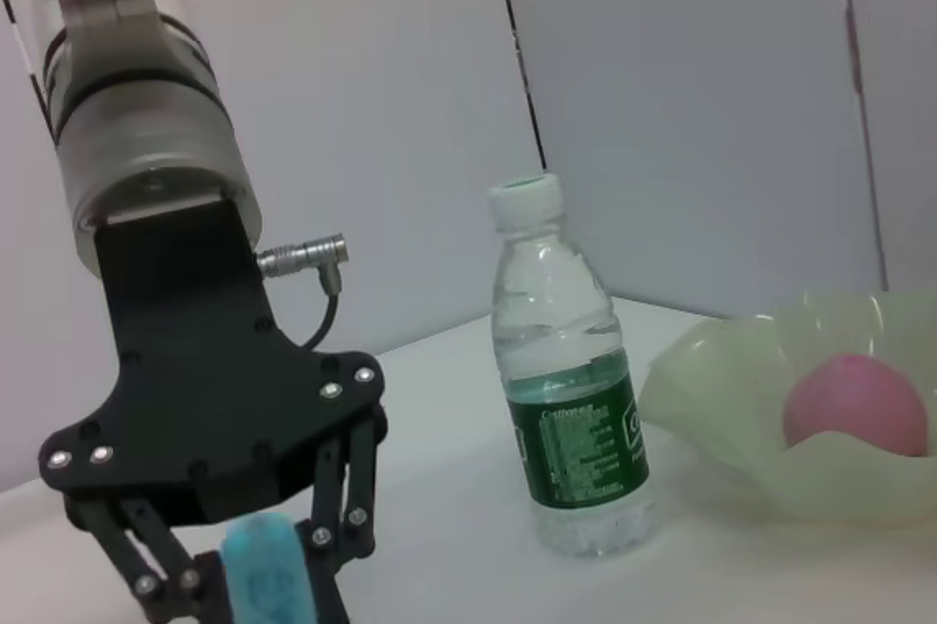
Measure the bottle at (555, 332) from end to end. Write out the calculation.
Actual span ≈ 17.7 cm
Edge pixels: (525, 181), (601, 554)
Apparent span = √((601 - 525)² + (554 - 181)²) = 381 px
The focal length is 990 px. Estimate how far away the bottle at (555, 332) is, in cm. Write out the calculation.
Distance = focal length · actual span / apparent span = 990 · 17.7 / 381 = 46.0 cm
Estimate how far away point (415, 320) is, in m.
0.922
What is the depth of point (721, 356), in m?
0.559
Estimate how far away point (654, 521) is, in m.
0.480
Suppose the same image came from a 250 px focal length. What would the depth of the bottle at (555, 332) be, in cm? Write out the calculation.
Distance = focal length · actual span / apparent span = 250 · 17.7 / 381 = 11.6 cm
